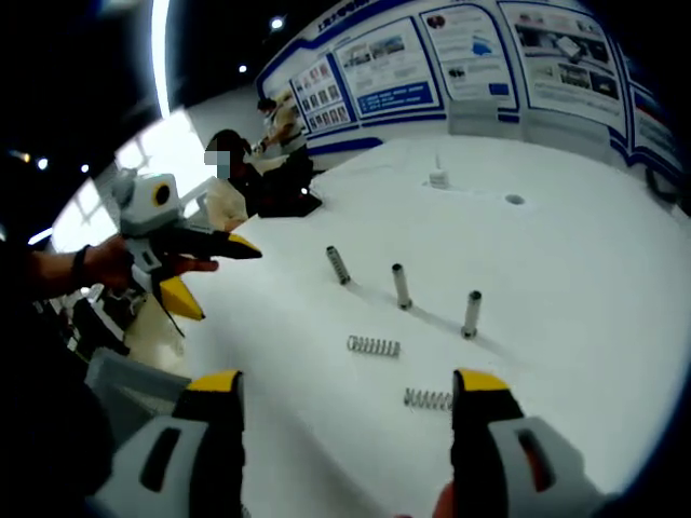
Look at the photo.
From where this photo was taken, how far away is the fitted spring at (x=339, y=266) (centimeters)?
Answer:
Approximately 29.1 centimeters
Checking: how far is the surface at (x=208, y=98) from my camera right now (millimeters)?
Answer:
Approximately 2759 millimeters
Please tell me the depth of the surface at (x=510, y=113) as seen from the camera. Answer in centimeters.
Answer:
Approximately 117.8 centimeters
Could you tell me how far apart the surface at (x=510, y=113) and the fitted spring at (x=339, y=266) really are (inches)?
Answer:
Approximately 80.4 inches
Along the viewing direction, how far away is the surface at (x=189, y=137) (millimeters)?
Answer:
Approximately 2842 millimeters
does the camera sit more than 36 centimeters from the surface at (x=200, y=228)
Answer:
No
